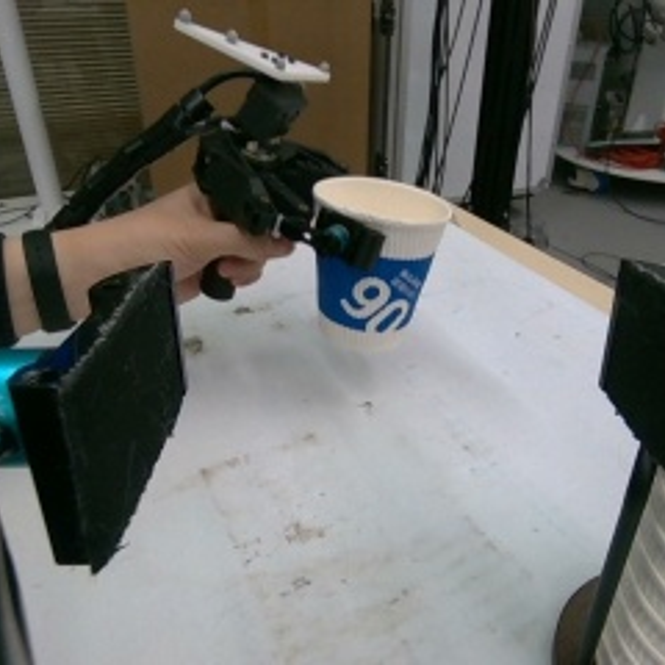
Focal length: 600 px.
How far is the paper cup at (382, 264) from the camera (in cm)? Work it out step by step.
Real span ~ 10.7 cm
Edge pixels: (382, 178), (382, 347)
Span in the image = 347 - 178 = 169 px
Distance = focal length * real span / span in the image = 600 * 10.7 / 169 = 38.0 cm
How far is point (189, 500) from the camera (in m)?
0.343
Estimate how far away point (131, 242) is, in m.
0.362
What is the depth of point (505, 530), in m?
0.325
